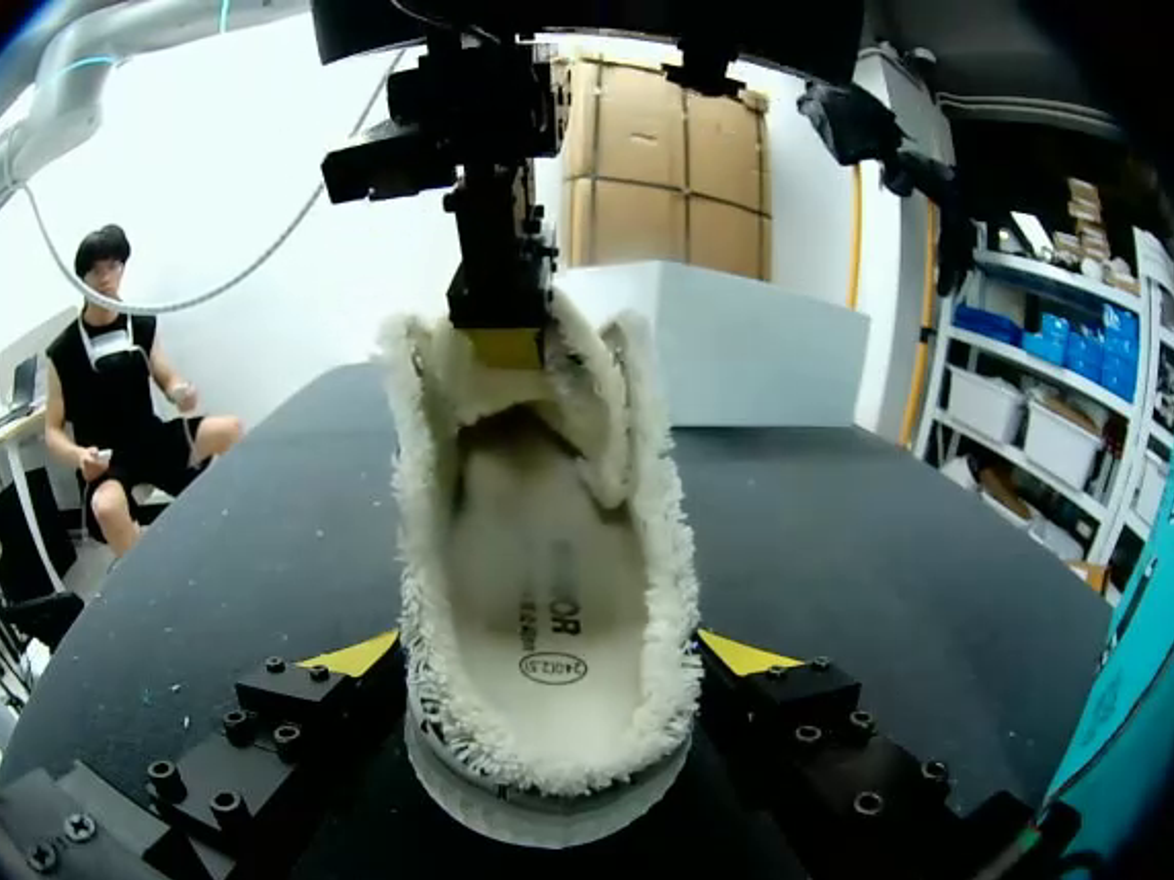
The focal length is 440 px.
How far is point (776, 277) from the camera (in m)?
1.445
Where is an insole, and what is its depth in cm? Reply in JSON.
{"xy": [546, 573], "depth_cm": 12.9}
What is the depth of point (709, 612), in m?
0.158
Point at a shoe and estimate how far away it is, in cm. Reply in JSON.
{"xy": [546, 620], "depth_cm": 11.8}
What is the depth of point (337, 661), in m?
0.084
